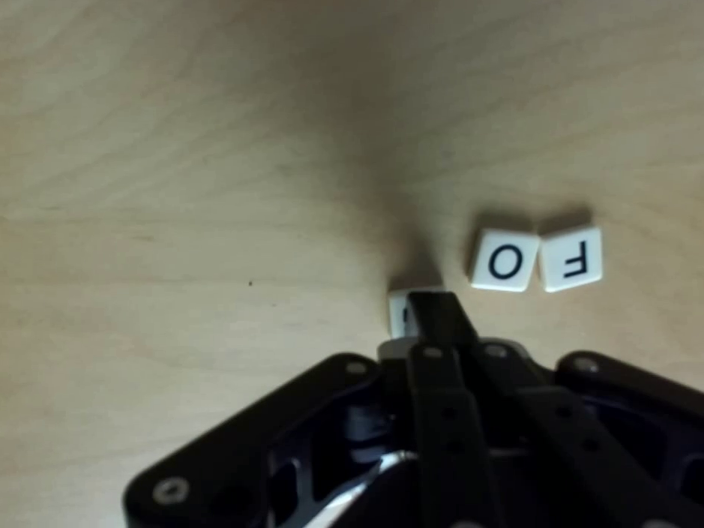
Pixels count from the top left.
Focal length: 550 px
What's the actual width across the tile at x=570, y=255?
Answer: 1.9 cm
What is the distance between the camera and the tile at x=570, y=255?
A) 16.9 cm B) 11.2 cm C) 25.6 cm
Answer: A
